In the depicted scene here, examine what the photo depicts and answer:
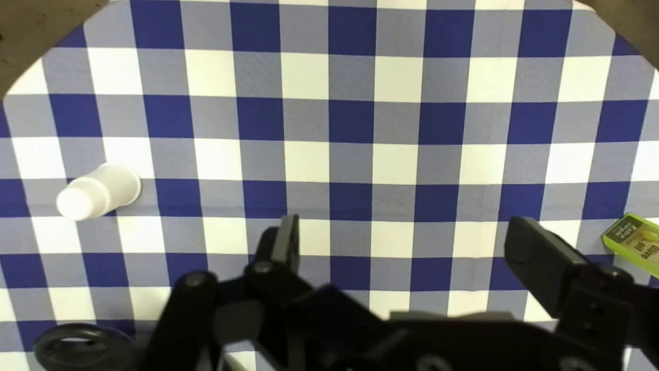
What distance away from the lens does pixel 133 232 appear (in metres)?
0.402

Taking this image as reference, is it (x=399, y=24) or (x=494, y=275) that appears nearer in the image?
(x=399, y=24)

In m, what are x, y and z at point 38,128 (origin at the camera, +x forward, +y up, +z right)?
(0.369, 0.057, -0.283)

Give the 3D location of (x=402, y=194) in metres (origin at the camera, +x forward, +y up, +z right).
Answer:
(0.397, -0.008, 0.077)

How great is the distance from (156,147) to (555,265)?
1.173 feet

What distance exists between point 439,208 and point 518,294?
14.4cm

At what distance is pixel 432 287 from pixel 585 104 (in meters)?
0.245

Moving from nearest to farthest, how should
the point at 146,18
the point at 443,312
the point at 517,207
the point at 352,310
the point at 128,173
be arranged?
the point at 352,310, the point at 146,18, the point at 128,173, the point at 517,207, the point at 443,312

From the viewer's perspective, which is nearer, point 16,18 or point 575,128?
point 575,128

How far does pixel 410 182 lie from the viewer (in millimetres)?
394

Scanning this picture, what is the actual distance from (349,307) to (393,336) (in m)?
0.013

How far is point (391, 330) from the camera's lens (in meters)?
0.083

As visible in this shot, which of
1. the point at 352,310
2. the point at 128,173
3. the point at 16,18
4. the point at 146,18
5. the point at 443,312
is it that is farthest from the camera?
the point at 16,18

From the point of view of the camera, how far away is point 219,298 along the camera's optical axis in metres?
0.103

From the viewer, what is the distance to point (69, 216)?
0.317m

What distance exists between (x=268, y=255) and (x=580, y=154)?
0.388m

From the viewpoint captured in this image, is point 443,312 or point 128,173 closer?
point 128,173

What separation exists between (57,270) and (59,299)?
3.7cm

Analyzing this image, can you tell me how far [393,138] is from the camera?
0.380 meters

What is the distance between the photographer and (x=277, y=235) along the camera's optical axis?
0.138 metres

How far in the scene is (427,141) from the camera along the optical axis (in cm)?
38.2

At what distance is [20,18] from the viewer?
105.4 cm

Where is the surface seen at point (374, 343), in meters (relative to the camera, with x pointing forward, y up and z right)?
(0.079, -0.033, 0.009)
